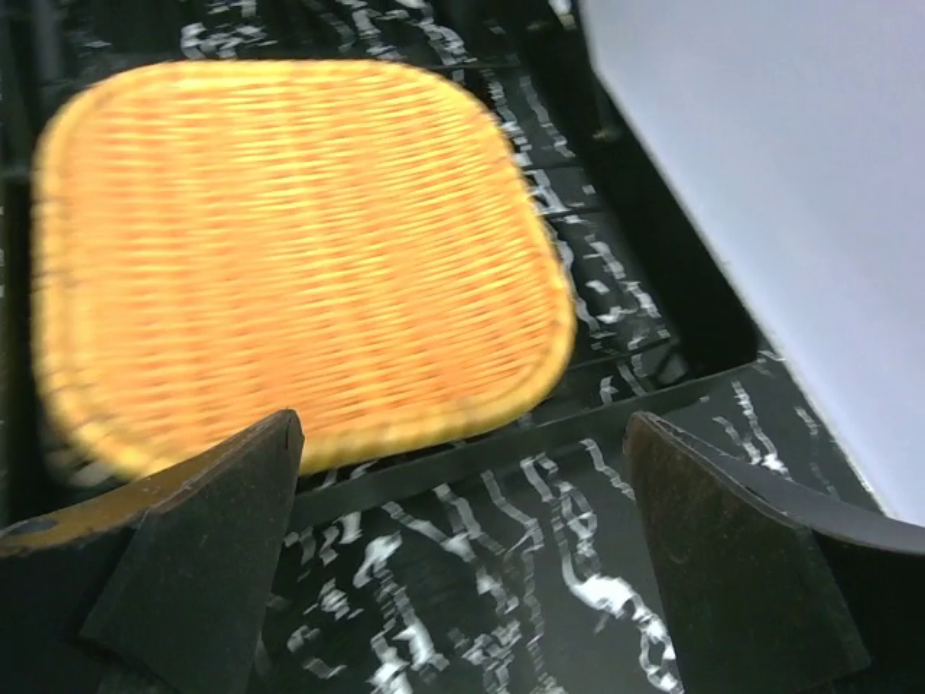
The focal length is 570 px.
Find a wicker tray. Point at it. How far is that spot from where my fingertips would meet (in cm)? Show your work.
Where the fingertips would meet: at (461, 427), depth: about 14.9 cm
Wicker tray: at (312, 239), depth: about 24.6 cm
Forward = object depth - fingertip depth = 24.6 - 14.9 = 9.7 cm
Right of the fingertips: about -6.6 cm
Down from the fingertips: about -6.9 cm
Straight-line distance = sqrt(forward^2 + right^2 + down^2) = sqrt(9.7^2 + (-6.6)^2 + (-6.9)^2) = 13.6 cm
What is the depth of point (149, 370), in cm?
19.6
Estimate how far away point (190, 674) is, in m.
0.090
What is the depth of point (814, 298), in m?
0.366
